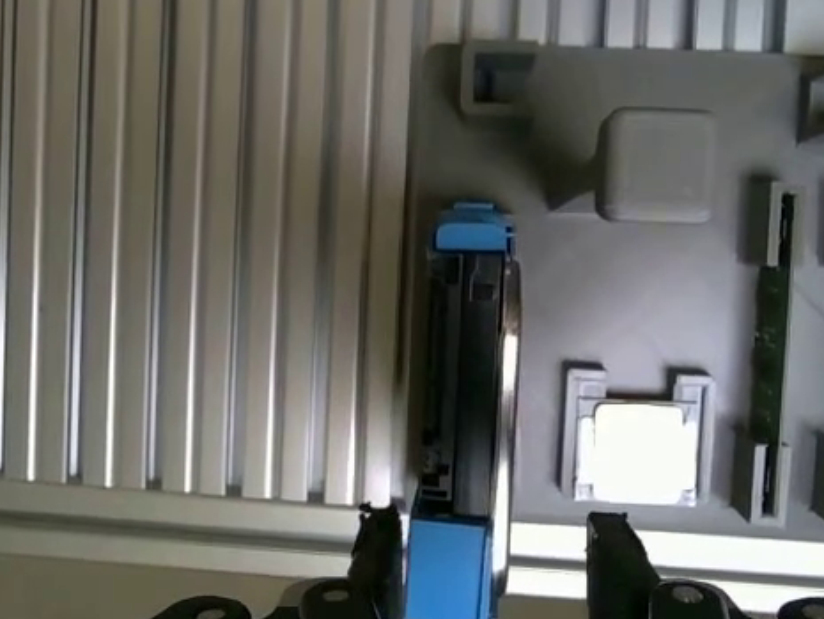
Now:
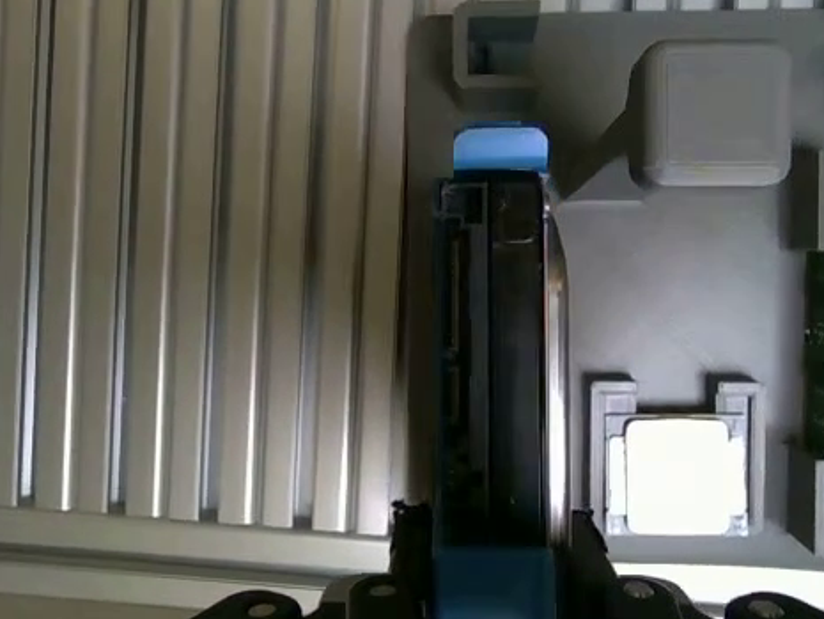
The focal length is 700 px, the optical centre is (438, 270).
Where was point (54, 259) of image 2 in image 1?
[96, 261]
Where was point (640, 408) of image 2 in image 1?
[609, 394]
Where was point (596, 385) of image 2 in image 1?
[572, 372]
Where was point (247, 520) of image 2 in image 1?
[267, 494]
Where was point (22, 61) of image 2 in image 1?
[65, 83]
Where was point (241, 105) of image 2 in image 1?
[263, 126]
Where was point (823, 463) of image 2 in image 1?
[761, 447]
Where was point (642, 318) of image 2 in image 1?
[613, 321]
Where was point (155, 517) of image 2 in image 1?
[185, 490]
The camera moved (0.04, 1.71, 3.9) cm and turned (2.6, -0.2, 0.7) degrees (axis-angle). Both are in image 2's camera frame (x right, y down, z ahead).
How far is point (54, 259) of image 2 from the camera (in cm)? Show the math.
Same point in image 1: (96, 261)
Lens distortion: small
With the camera's turn undone = (96, 261) rotated by (-2.6, 0.2, -0.7) degrees = (99, 297)
Shift in x = 99 - 54 = 45 px
Pixels from centre = 99 - 438 = -339 px
Depth = (focal length * move right - pixels from centre * move ahead) / shift = (700 * 0.04 - (-339) * 3.9) / 45 = (28 - (-1322.1)) / 45 = 1350.1 / 45 = 30.0 cm
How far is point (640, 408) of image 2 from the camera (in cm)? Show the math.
Same point in image 1: (609, 394)
Lens distortion: small
With the camera's turn undone = (609, 394) rotated by (-2.6, 0.2, -0.7) degrees = (615, 425)
Shift in x = 615 - 640 = -25 px
Pixels from centre = 615 - 438 = 177 px
Depth = (focal length * move right - pixels from centre * move ahead) / shift = (700 * 0.04 - 177 * 3.9) / (-25) = (28 - 690.3) / (-25) = -662.3 / (-25) = 26.5 cm
